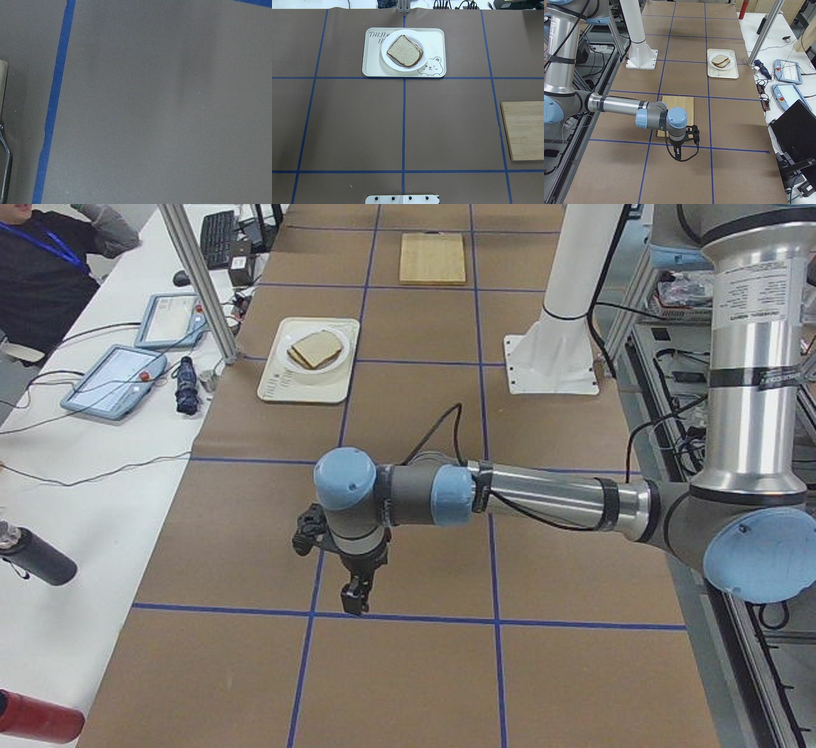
<question>What depth would a depth sensor at the camera report for pixel <151, 147>, in m?</question>
<answer>about 0.331 metres</answer>
<question>What distance separates pixel <247, 195> from the camera, in m?</question>
<answer>about 0.348 metres</answer>
<question>The metal handle @ <6, 178> is how far from the camera, in m?</question>
<answer>about 0.306 metres</answer>
<question>Tell me how far into the scene pixel <22, 143> sits, measured from the camera. Answer in m.</question>
<answer>about 0.310 metres</answer>
<question>Based on this photo, what's the distance between pixel <247, 195> and the metal handle @ <6, 178>, in m?</question>
<answer>about 0.272 metres</answer>
<question>Tell me the distance from the viewpoint to pixel <181, 196>. Answer in m.</question>
<answer>about 0.337 metres</answer>
<question>How much distance separates the camera from pixel <225, 40>, in m?</question>
<answer>about 0.338 metres</answer>
